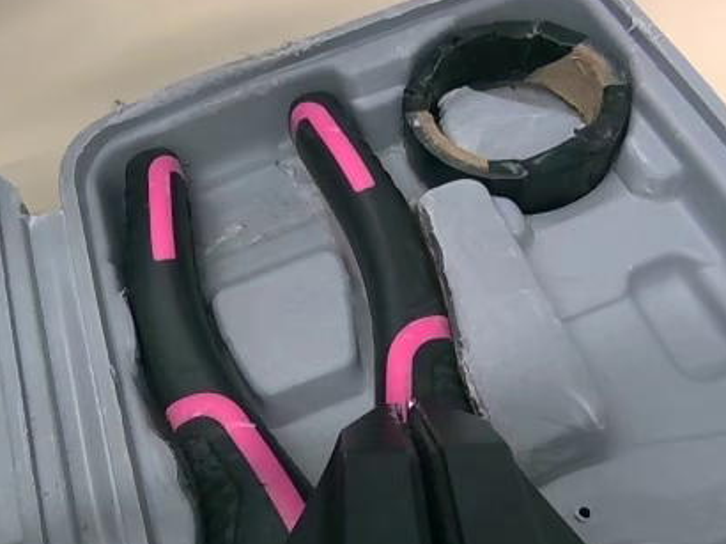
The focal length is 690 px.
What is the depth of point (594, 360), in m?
0.11
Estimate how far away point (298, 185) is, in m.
0.14
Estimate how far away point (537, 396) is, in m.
0.10
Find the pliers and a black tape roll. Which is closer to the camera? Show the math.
Pliers: at (250, 491), depth ≈ 10.0 cm
Black tape roll: at (544, 55), depth ≈ 13.2 cm
Depths: 10.0 < 13.2
Closer: pliers
